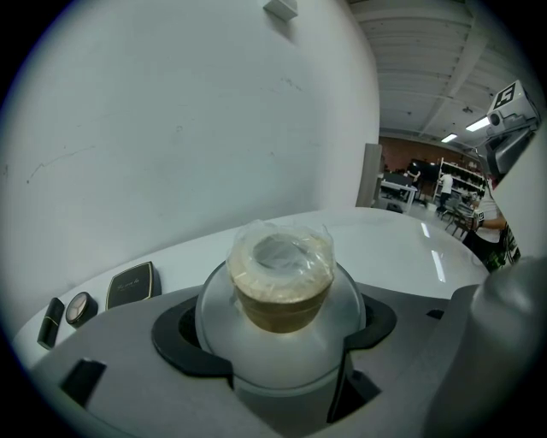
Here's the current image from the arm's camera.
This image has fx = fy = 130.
> Distance of the surface at x=166, y=206 from camera < 9 centimeters? True or false?
false
> Estimate depth: the surface at x=278, y=106.
Approximately 24.0 centimeters.
> Between the surface at x=273, y=153 and the surface at x=167, y=243, which is further from where the shot was taken?
The farther one is the surface at x=273, y=153.
> between the surface at x=177, y=224 and the surface at x=382, y=126 which is further from camera
Looks like the surface at x=382, y=126.
> How far off is the surface at x=360, y=145 from whoever took this picture?
Somewhere near 75.1 centimeters.
